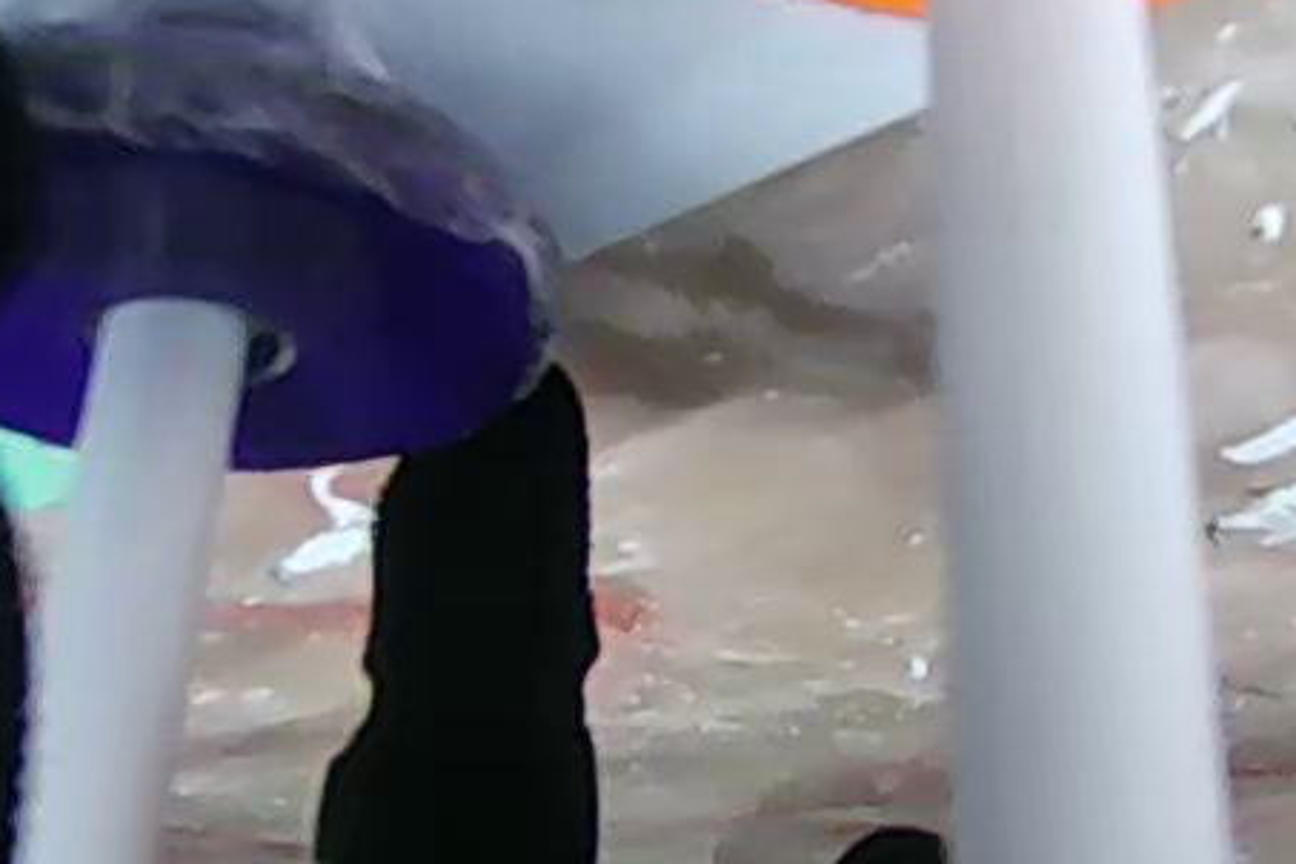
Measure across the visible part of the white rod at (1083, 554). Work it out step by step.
Actual size ≈ 1.0 cm
Opposite edges: (948, 565), (1199, 546)
Apparent size = √((1199 - 948)² + (565 - 546)²) = 252 px
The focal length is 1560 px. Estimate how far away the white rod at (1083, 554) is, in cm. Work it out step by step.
Depth = focal length × actual size / apparent size = 1560 × 1.0 / 252 = 6.2 cm
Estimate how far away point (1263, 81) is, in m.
0.149
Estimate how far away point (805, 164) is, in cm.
16.1
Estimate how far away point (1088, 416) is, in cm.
6.5
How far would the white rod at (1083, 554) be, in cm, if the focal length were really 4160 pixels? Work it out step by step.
Depth = focal length × actual size / apparent size = 4160 × 1.0 / 252 = 16.5 cm
